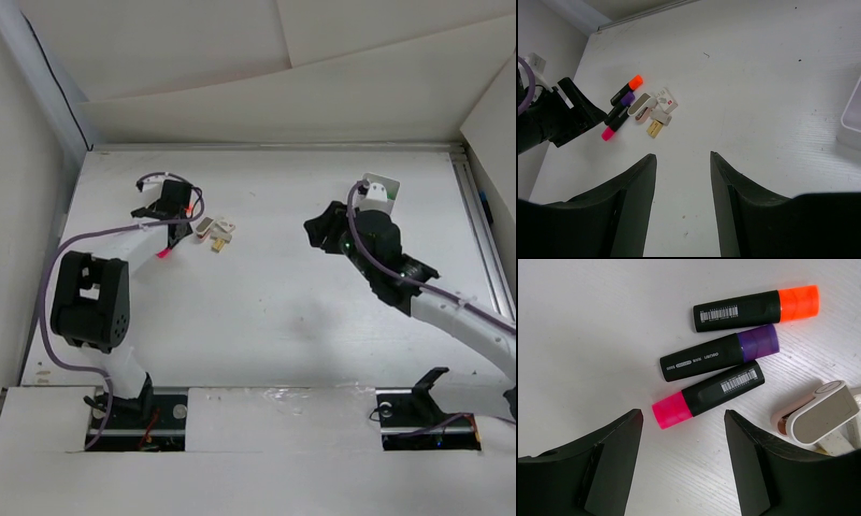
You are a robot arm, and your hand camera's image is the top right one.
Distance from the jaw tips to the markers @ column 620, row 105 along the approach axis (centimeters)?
About 29.7 cm along the axis.
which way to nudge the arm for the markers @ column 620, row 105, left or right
Left, I think.
